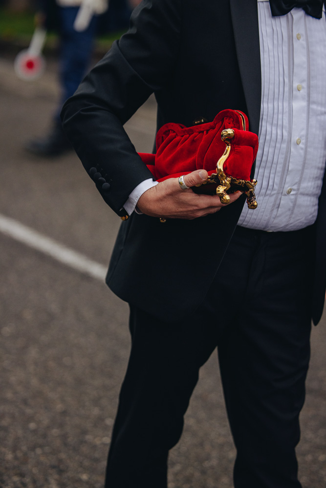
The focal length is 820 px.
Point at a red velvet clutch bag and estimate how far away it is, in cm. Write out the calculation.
Position in the image: (208, 154)
Endpoints: (139, 153), (253, 160)
Apparent span = sqrt((253 - 139)^2 + (160 - 153)^2) = 114 px
Actual span ≈ 18.1 cm
Distance = focal length * actual span / apparent span = 820 * 18.1 / 114 = 130.2 cm
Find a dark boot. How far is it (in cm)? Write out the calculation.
Position in the image: (50, 143)
Endpoints: (27, 150), (66, 138)
Apparent span = sqrt((66 - 27)^2 + (150 - 138)^2) = 41 px
Actual span ≈ 20.0 cm
Distance = focal length * actual span / apparent span = 820 * 20.0 / 41 = 400.0 cm
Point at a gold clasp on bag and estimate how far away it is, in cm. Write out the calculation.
Position in the image: (230, 179)
Endpoints: (221, 132), (249, 208)
Apparent span = sqrt((249 - 221)^2 + (208 - 132)^2) = 81 px
Actual span ≈ 12.4 cm
Distance = focal length * actual span / apparent span = 820 * 12.4 / 81 = 125.5 cm
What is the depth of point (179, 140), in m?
1.374
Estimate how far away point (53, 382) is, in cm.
216.3
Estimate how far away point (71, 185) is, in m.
3.645
